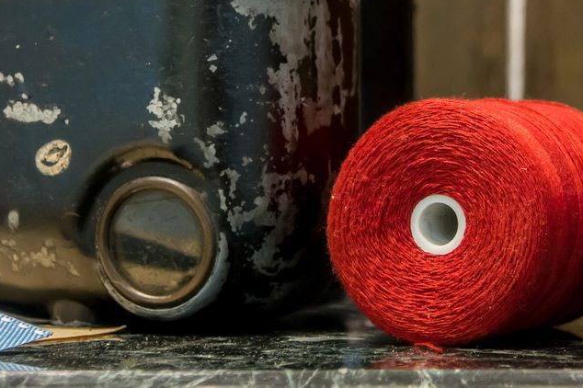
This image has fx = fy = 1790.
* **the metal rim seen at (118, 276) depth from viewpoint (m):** 0.475
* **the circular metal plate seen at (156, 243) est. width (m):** 0.035
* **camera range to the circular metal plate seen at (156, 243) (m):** 0.472
